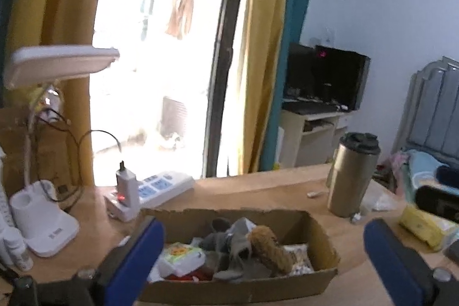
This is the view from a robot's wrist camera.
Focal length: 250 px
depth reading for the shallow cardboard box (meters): 0.255
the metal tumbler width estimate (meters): 0.082
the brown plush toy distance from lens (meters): 0.281
